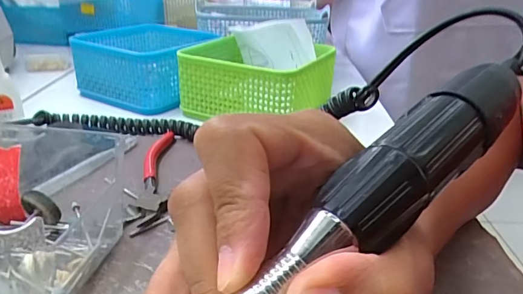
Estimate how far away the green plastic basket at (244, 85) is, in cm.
46.1
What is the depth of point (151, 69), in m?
0.483
